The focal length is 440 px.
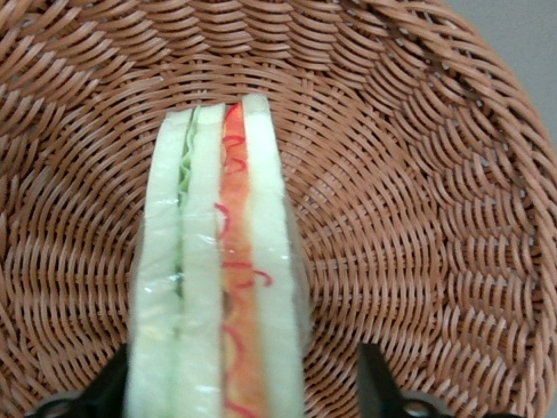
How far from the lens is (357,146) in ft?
0.701

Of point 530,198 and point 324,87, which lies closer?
point 530,198

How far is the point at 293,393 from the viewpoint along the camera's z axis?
0.406 feet

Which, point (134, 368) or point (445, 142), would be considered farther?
point (445, 142)

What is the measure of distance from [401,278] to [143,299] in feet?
0.438

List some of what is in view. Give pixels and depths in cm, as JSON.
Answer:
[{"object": "sandwich", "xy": [219, 302], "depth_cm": 13.3}]

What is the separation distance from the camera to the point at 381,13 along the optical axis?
0.545ft

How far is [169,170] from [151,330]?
62 mm

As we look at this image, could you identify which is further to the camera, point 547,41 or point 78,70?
point 547,41

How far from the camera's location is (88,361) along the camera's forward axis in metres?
0.225

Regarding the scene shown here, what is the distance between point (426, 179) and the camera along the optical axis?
220mm

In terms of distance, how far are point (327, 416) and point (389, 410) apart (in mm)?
133

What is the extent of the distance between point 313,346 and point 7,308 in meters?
0.154

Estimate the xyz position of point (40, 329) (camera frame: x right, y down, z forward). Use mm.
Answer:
(-118, 60, 219)

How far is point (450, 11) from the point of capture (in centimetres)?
16.4

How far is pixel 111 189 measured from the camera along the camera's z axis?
20.9 centimetres

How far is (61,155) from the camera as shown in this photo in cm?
20.8

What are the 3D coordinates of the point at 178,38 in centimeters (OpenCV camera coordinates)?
(-4.3, -7.4, 19.5)
